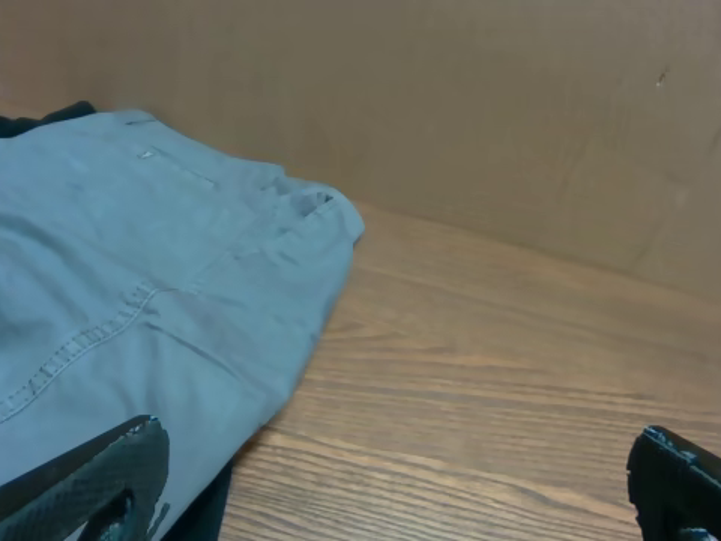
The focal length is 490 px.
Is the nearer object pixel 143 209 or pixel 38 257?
pixel 38 257

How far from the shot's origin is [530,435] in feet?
1.121

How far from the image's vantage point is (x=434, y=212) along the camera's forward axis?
24.24 inches

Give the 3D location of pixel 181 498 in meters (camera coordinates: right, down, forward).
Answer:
(-0.072, 0.092, 0.202)

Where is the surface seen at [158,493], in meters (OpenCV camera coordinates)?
(-0.039, 0.043, 0.097)

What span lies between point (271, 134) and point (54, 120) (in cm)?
21.7

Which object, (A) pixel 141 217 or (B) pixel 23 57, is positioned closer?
(A) pixel 141 217

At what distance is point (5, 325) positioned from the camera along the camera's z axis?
24.5 centimetres

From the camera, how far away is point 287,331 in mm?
321

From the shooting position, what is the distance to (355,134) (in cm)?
57.1

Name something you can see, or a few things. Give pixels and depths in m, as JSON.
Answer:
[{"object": "plain brown cardboard wall", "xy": [523, 104], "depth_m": 0.530}]

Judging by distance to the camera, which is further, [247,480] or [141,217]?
[141,217]

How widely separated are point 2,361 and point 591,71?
55.3cm

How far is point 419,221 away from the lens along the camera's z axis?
608mm

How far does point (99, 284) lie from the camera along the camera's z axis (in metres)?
0.278

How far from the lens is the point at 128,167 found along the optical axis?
0.422 metres

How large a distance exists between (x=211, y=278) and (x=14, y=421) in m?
0.157

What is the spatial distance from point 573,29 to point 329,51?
0.254 m
